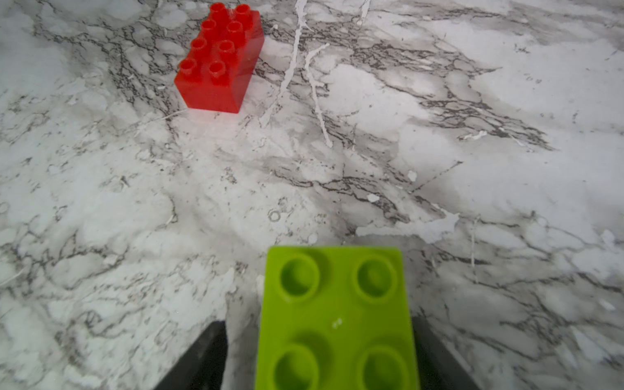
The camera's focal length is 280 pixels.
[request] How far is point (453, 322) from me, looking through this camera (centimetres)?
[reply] ~11 centimetres
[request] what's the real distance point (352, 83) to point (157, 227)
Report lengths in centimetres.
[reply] ~13 centimetres
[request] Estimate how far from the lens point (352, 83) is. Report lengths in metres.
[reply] ~0.17 metres
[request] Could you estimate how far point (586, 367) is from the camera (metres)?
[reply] ~0.10 metres
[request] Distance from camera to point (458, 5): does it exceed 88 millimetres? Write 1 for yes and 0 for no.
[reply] 1
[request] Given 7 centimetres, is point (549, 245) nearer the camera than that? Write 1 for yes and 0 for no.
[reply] 0
